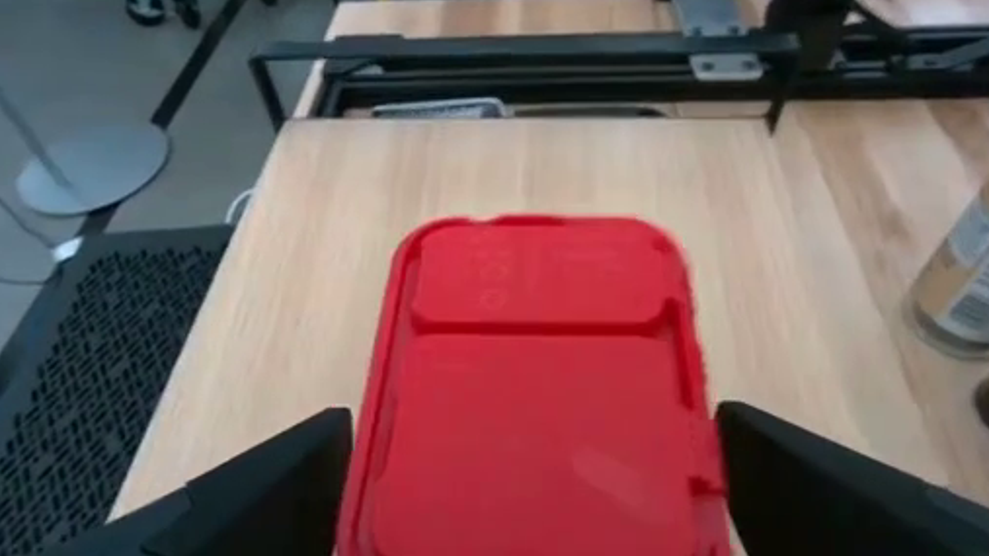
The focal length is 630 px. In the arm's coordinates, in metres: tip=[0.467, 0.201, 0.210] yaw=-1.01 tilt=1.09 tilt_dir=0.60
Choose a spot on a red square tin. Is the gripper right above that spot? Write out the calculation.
Red square tin: at (539, 426)
Going straight down, the gripper lands at: (543, 434)
Offset right in the picture ≈ -0.001 m
Offset up in the picture ≈ -0.013 m
Picture right, in the arm's axes = (cos(yaw), sin(yaw)) = (cos(-1.01), sin(-1.01)) = (0.532, -0.847)
Picture up, in the arm's axes = (-sin(yaw), cos(yaw)) = (0.847, 0.532)
Move = offset right * picture right + offset up * picture up = -0.001 * (0.532, -0.847) + (-0.013) * (0.847, 0.532) = (-0.012, -0.006) m
New position = tip + move = (0.467, 0.201) + (-0.012, -0.006) = (0.455, 0.195) m
Distance to move = sqrt((-0.012)^2 + (-0.006)^2) = 0.013 m
Lined up (within 0.02 m)? 0.013 < 0.02, so yes
